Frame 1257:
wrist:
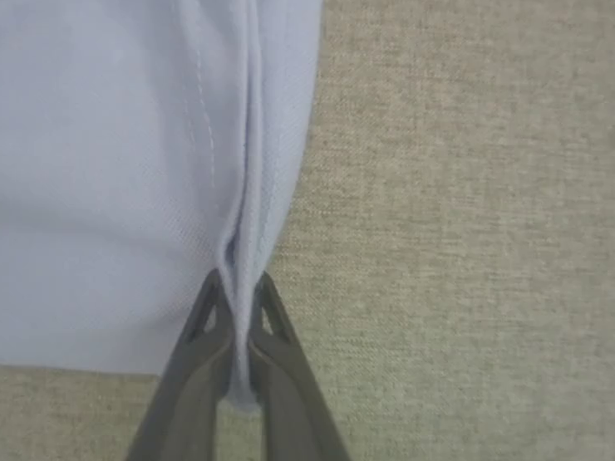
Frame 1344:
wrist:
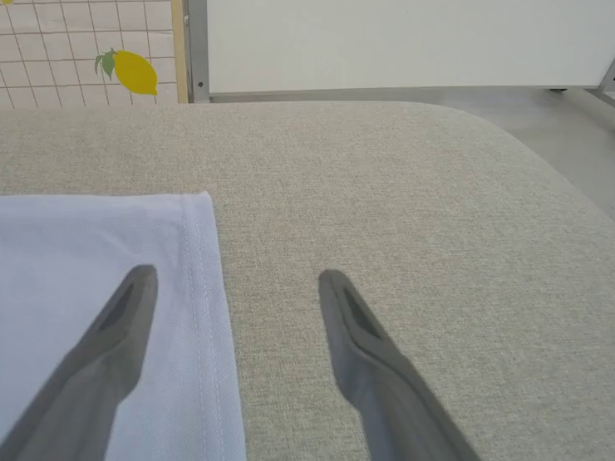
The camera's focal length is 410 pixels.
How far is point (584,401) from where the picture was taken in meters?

0.200

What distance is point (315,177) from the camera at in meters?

0.291

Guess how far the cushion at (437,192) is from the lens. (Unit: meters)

0.296

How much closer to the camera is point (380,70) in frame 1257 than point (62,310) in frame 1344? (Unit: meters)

0.056

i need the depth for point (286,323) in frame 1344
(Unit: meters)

0.196

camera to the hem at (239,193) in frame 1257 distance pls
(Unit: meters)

0.101

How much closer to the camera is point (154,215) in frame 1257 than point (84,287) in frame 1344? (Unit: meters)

0.086

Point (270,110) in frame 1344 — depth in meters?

0.370

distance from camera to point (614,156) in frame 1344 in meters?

1.233

